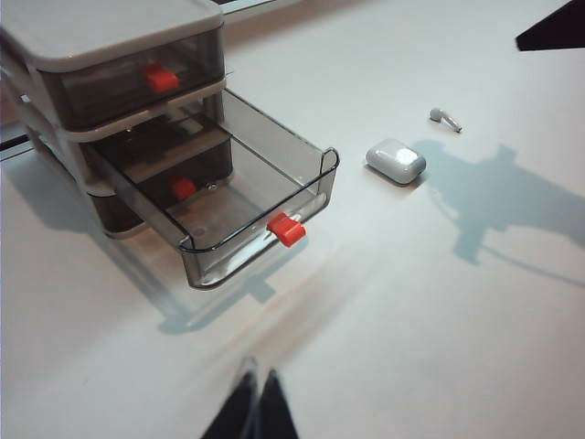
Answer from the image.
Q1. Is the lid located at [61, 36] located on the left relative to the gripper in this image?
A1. yes

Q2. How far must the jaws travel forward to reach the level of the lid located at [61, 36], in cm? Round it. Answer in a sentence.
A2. The remaining forward travel before the fingers are even with the lid located at [61, 36] is 21 centimetres.

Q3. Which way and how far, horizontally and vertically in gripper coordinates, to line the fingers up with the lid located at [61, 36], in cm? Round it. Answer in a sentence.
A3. To line the gripper up with the lid located at [61, 36] in its own frame, it should move 14 centimetres left and 5 centimetres up.

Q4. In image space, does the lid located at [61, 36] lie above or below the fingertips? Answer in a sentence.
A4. In the image, the lid located at [61, 36] is above the fingertips.

